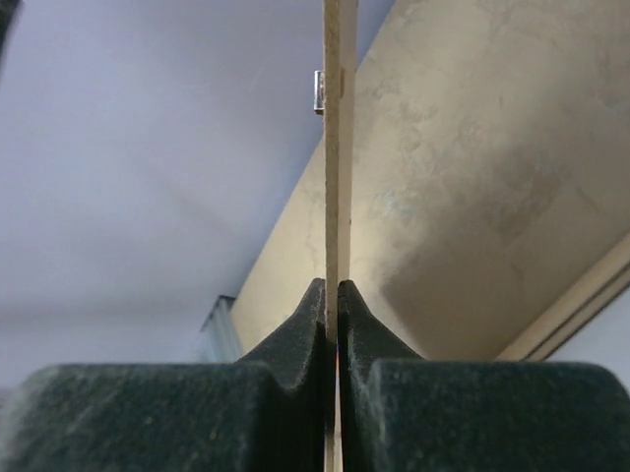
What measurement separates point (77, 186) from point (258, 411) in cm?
68.8

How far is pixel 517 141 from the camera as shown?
389mm

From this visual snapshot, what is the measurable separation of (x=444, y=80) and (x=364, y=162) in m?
0.144

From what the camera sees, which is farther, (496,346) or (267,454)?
(496,346)

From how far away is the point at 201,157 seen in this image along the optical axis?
2.208 feet

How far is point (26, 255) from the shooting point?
655 mm

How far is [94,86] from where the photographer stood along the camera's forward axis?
571 mm

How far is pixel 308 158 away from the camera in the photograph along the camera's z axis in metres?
0.741

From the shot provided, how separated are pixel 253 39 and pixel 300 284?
0.355m

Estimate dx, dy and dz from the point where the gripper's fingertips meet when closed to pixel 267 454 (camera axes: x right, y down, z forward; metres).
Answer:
(-0.011, 0.002, -0.111)

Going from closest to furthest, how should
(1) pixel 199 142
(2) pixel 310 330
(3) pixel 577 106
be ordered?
(2) pixel 310 330 < (3) pixel 577 106 < (1) pixel 199 142

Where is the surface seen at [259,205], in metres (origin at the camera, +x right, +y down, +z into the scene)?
(-0.096, -0.054, 0.754)

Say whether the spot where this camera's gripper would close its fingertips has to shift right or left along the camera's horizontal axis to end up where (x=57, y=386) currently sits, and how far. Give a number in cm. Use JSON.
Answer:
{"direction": "left", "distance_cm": 2.7}

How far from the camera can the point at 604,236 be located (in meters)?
0.307

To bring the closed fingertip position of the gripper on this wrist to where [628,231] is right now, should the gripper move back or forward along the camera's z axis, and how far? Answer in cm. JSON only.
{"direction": "forward", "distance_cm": 14.5}

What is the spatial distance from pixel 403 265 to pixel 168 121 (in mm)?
398

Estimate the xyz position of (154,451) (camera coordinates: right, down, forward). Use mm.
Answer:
(-11, 15, 30)

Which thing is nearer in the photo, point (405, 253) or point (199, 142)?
point (405, 253)

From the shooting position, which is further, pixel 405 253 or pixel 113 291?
pixel 113 291

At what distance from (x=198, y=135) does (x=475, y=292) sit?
0.465m

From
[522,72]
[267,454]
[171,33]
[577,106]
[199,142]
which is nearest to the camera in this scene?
[267,454]

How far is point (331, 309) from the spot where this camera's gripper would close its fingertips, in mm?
41

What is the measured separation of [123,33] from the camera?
1.809 feet

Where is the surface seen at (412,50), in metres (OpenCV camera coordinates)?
(0.127, -0.239, 0.547)

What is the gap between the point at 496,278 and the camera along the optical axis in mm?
372

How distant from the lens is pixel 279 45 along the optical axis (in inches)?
24.67

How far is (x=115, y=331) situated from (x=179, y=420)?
0.849 meters
